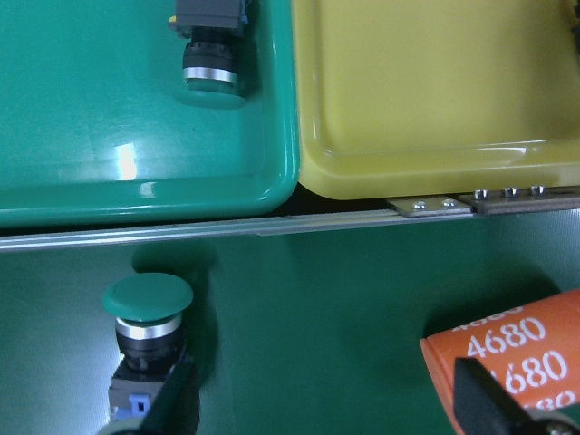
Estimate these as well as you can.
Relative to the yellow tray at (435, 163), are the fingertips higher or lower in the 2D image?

lower

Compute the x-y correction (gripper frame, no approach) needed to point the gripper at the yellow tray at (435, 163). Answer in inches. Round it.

3 in to the right, then 3 in up

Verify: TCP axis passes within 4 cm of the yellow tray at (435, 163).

nope

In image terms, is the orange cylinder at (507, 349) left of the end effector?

nope

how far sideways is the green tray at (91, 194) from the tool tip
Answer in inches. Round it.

5 in to the left

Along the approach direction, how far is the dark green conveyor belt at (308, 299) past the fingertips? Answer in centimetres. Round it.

9 cm

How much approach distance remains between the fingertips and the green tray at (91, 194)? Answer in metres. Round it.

0.10 m

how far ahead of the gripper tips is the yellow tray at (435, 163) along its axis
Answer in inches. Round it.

4 in

